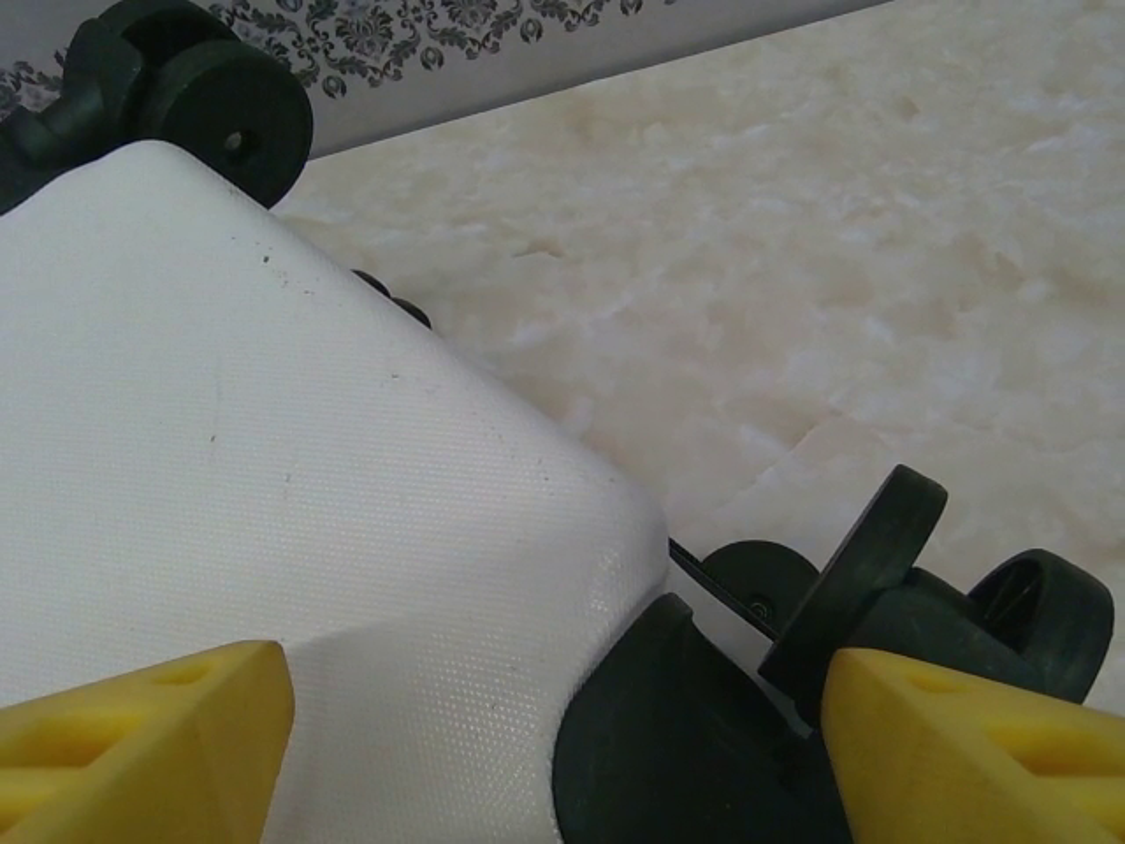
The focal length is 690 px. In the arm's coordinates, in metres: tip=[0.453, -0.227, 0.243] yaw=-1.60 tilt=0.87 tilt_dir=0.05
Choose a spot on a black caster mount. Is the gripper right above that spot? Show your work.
Black caster mount: pixel (159, 71)
Spot straight below the gripper: (563, 685)
Gap right in the image ≈ -0.117 m
Gap up in the image ≈ 0.163 m
Image right, in the arm's axes = (cos(yaw), sin(yaw)) = (cos(-1.60), sin(-1.60)) = (-0.029, -1.000)
Image up, in the arm's axes = (-sin(yaw), cos(yaw)) = (1.000, -0.029)
Move = gap right * image right + gap up * image up = -0.117 * (-0.029, -1.000) + 0.163 * (1.000, -0.029) = (0.166, 0.112) m
Goal = tip + move = (0.453, -0.227) + (0.166, 0.112) = (0.619, -0.115) m
Distance to move = sqrt(0.166^2 + 0.112^2) = 0.200 m
Lined up (within 0.02 m)? 0.200 >= 0.02, so no
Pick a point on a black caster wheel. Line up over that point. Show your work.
Black caster wheel: pixel (220, 101)
Spot straight below the gripper: (563, 685)
Gap right in the image ≈ -0.105 m
Gap up in the image ≈ 0.163 m
Image right, in the arm's axes = (cos(yaw), sin(yaw)) = (cos(-1.60), sin(-1.60)) = (-0.029, -1.000)
Image up, in the arm's axes = (-sin(yaw), cos(yaw)) = (1.000, -0.029)
Move = gap right * image right + gap up * image up = -0.105 * (-0.029, -1.000) + 0.163 * (1.000, -0.029) = (0.166, 0.100) m
Goal = tip + move = (0.453, -0.227) + (0.166, 0.100) = (0.619, -0.127) m
Distance to move = sqrt(0.166^2 + 0.100^2) = 0.194 m
Already lined up (within 0.02 m)? 0.194 >= 0.02, so no
